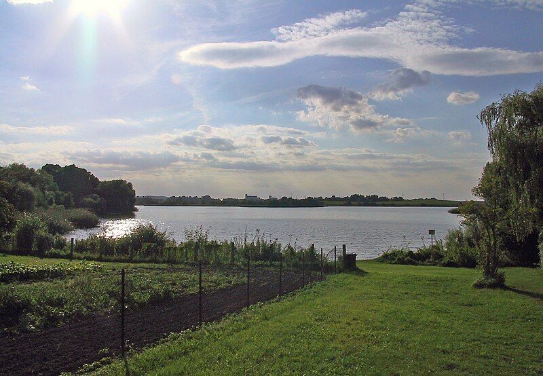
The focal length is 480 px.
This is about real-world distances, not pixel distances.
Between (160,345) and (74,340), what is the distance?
60.8 inches

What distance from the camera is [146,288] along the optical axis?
13438 millimetres

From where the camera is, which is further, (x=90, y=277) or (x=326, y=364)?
(x=90, y=277)

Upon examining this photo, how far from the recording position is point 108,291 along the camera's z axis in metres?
12.3

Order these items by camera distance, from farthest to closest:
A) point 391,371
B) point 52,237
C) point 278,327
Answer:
point 52,237
point 278,327
point 391,371

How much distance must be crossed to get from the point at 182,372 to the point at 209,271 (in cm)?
1346

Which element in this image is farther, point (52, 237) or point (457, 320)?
point (52, 237)

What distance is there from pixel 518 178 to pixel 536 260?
44.2 feet

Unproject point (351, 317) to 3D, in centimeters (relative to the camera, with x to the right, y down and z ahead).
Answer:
(182, 295, 1092)

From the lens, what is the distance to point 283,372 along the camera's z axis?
6.77 meters

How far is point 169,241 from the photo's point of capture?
1209 inches

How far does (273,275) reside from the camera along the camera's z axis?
19.5 m

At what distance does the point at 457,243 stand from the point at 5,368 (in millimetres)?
33121

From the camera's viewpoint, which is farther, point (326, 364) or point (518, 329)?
point (518, 329)

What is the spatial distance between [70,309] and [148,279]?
546cm

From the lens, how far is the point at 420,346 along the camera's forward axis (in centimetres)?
862

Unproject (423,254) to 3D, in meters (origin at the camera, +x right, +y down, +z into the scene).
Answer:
(11.08, 4.81, 34.78)

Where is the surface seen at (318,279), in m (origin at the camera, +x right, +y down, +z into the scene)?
(1.89, 3.66, 19.17)

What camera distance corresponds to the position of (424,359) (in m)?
7.87

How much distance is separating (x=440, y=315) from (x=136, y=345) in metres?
7.47

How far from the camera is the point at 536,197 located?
19.4 metres

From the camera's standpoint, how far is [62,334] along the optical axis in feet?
28.1

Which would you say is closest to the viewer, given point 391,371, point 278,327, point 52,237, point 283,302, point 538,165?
point 391,371
